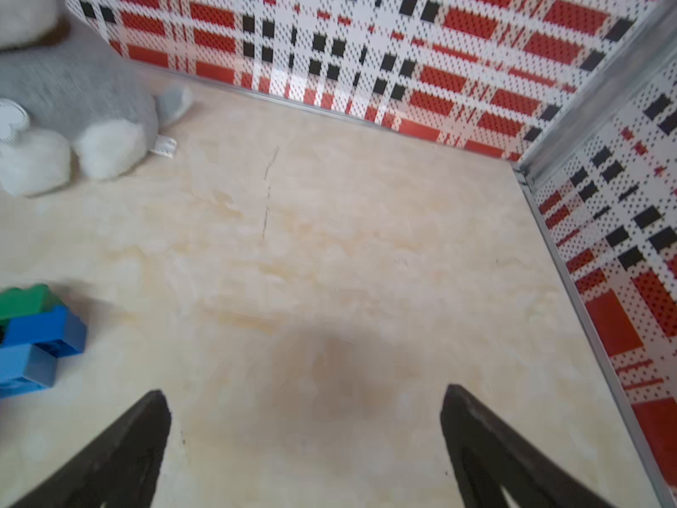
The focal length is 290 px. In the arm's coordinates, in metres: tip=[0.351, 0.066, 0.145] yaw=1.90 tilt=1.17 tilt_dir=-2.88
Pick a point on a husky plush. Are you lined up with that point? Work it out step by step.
Husky plush: pixel (69, 96)
Spot straight below the gripper: (270, 462)
Error right in the picture ≈ -0.196 m
Error up in the picture ≈ 0.224 m
Picture right, in the arm's axes = (cos(yaw), sin(yaw)) = (cos(1.90), sin(1.90)) = (-0.323, 0.946)
Picture up, in the arm's axes = (-sin(yaw), cos(yaw)) = (-0.946, -0.323)
Move = error right · picture right + error up · picture up = -0.196 · (-0.323, 0.946) + 0.224 · (-0.946, -0.323) = (-0.149, -0.258) m
Goal = tip + move = (0.351, 0.066) + (-0.149, -0.258) = (0.202, -0.192) m
Length of the move = √((-0.149)² + (-0.258)²) = 0.298 m
Lined up (within 0.02 m)? 0.298 ≥ 0.02, so no
